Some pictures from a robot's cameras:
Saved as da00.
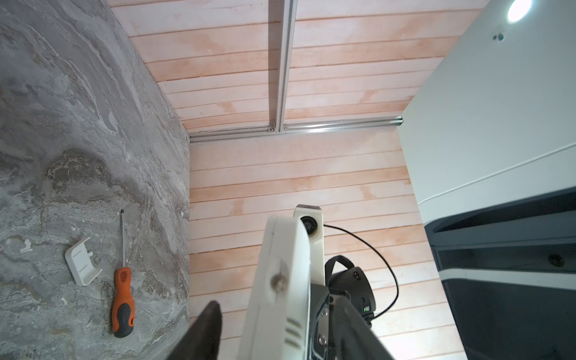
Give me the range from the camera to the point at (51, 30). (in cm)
roughly 28.2 cm

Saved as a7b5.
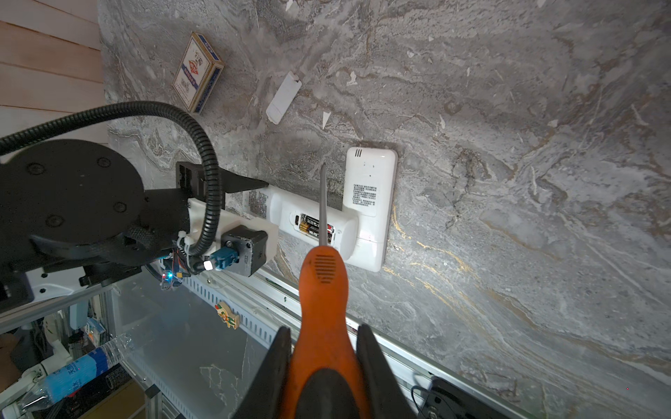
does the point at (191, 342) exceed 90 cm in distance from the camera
no

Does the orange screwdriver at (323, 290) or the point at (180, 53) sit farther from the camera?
the point at (180, 53)

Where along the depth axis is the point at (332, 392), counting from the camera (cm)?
roughly 6.4 cm

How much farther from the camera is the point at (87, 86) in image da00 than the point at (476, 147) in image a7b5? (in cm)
12.1 cm

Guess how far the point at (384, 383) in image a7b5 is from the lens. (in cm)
roughly 6.5 cm

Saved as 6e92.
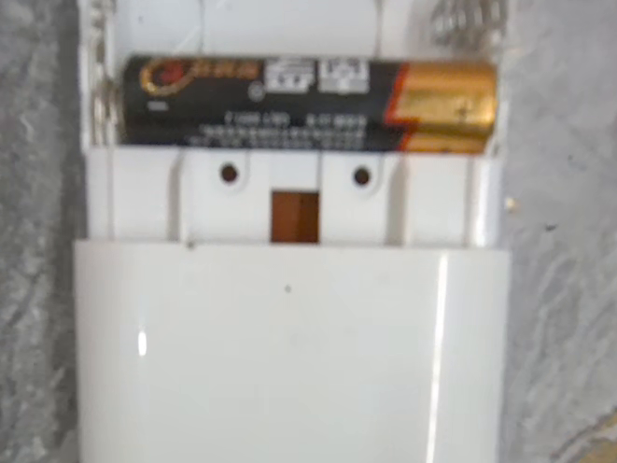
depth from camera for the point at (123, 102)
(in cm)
roughly 7.4 cm

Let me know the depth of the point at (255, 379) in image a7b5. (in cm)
roughly 6.7 cm

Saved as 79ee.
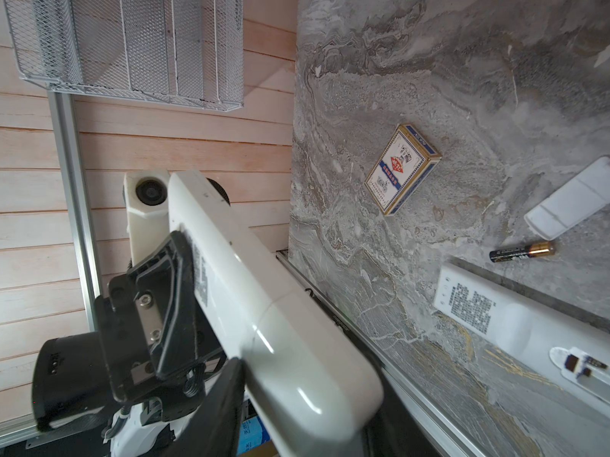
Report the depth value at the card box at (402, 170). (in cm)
roughly 30.3 cm

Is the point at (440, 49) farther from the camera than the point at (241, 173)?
no

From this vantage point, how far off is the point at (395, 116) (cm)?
roughly 32.9 cm

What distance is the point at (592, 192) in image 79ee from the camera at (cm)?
roughly 18.4 cm

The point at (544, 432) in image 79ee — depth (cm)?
roughly 22.1 cm

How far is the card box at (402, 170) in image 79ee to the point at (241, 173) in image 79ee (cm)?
roughly 42.9 cm

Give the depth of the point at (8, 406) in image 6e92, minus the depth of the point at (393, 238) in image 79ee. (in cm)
-26.6 cm

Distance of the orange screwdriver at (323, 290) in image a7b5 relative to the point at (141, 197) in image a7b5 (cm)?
roughly 13.5 cm

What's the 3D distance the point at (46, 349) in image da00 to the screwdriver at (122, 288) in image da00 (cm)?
roughly 11.7 cm

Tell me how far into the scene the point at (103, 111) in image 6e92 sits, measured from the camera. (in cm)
roughly 7.8 cm

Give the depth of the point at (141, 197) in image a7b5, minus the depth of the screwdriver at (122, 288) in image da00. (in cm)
-18.9 cm

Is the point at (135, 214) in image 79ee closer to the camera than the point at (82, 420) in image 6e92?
no

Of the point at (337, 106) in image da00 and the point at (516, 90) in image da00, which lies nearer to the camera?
the point at (337, 106) in image da00

